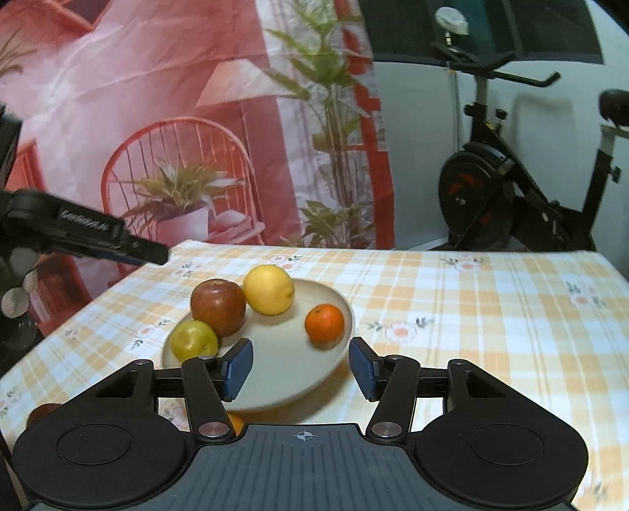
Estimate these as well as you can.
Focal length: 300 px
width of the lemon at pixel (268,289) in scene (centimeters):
5
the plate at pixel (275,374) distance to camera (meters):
0.25
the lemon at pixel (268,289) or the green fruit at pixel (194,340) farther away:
lemon
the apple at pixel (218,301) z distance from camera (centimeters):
29
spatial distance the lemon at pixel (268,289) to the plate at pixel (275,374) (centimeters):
9
